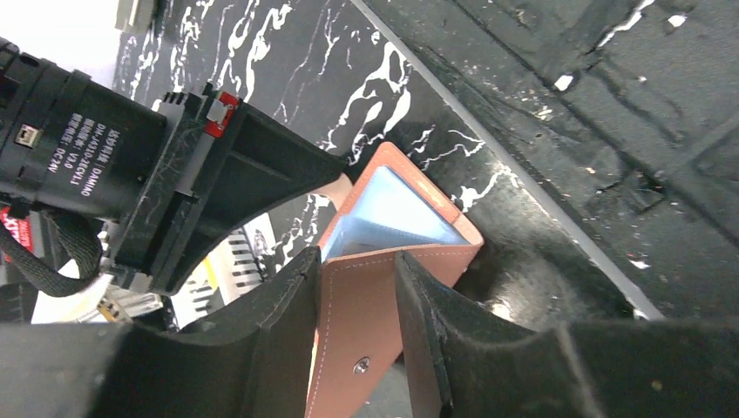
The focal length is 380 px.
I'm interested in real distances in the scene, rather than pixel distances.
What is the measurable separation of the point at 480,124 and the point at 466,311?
0.411 ft

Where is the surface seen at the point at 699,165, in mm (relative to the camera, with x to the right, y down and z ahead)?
(114, -16, 126)

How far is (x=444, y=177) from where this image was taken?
0.624 ft

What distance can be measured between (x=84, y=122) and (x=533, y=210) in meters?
0.18

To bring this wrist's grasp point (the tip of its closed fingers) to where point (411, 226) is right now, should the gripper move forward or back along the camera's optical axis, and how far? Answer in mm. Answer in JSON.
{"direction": "forward", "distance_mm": 41}

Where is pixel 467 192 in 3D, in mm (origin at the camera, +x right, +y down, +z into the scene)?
(51, -10, 182)

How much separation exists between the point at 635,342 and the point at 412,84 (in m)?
0.19

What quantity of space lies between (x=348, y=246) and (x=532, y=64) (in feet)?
0.37

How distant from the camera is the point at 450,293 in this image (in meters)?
0.10

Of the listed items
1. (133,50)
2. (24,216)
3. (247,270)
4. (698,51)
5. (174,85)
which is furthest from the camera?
(133,50)

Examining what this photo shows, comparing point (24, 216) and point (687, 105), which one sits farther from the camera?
point (24, 216)

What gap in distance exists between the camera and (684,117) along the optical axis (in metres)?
0.13

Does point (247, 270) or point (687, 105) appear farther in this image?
point (247, 270)

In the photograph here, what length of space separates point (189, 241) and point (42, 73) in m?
0.09

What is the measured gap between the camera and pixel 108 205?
0.16 meters

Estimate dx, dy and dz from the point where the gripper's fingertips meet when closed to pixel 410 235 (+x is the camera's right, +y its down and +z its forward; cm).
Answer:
(2.6, -0.6, 3.8)

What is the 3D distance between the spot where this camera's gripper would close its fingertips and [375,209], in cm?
5.9

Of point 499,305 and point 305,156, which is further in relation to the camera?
point 305,156

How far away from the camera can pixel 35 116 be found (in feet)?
0.44

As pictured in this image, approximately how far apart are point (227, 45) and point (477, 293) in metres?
0.31

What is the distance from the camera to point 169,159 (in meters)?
0.15

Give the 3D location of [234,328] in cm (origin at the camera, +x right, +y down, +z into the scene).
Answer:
(-2.5, 2.2, 7.2)

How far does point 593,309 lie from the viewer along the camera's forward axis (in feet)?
0.48

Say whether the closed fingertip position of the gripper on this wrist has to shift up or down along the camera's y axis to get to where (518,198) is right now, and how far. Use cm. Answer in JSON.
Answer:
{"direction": "up", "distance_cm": 2.4}

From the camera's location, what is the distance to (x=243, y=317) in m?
0.08

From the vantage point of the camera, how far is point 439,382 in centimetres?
6.8

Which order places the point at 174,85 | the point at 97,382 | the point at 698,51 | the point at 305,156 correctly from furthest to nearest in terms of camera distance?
1. the point at 174,85
2. the point at 305,156
3. the point at 698,51
4. the point at 97,382
